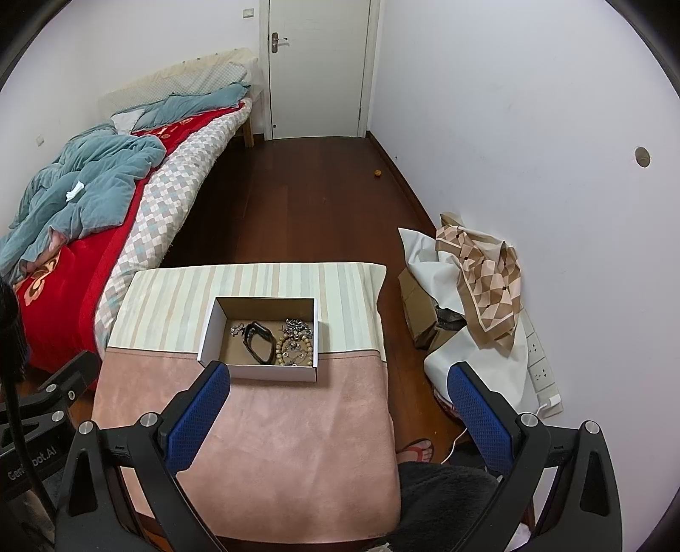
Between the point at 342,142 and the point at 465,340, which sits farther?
the point at 342,142

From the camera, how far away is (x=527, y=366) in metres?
0.64

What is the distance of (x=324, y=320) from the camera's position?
1.574 feet

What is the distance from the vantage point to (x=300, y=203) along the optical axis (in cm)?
144.3

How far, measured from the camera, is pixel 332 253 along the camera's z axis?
1.21 metres

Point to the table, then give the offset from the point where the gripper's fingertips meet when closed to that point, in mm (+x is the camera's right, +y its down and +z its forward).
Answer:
(272, 425), offset (-102, 175, 229)

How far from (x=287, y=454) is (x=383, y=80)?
2.21 m

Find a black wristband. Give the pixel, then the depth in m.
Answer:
(258, 338), 0.447 m

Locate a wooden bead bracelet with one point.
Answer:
(296, 349)

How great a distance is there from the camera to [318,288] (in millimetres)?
524

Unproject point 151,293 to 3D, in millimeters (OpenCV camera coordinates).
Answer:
(-426, 10, 487)

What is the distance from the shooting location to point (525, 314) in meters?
0.67

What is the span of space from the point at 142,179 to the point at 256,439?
90.5 cm

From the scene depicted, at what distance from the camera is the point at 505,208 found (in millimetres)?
705

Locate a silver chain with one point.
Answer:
(298,327)

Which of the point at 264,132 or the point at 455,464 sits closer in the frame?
the point at 455,464

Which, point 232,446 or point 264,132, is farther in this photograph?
point 264,132

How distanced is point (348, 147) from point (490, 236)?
1.63 m

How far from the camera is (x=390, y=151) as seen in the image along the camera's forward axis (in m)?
1.71

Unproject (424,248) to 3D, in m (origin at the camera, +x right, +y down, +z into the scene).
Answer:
(0.327, -0.153, 0.948)

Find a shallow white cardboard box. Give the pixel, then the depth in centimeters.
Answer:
(207, 336), 37.5 centimeters

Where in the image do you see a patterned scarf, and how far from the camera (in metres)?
(480, 276), 0.749 metres

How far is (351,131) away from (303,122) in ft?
1.51
